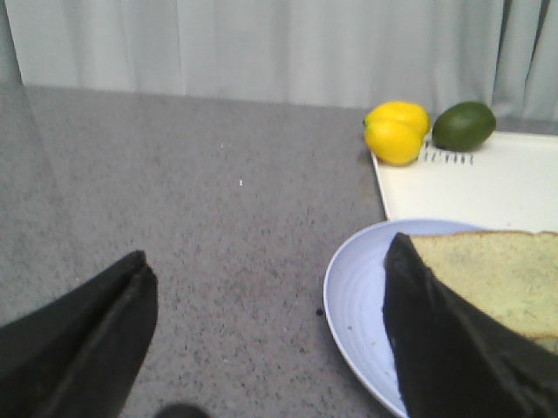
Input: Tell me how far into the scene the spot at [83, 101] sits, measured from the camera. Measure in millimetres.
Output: About 704 millimetres.
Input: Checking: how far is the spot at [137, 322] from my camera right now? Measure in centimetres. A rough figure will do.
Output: Looks like 9 centimetres.
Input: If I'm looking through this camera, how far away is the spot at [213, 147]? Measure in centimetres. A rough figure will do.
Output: That's 59 centimetres.
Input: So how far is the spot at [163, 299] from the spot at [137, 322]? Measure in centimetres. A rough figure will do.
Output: That's roughly 28 centimetres.
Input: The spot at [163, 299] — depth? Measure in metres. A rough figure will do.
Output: It's roughly 0.36 metres from the lens.
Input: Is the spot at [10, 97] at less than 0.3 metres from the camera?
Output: no
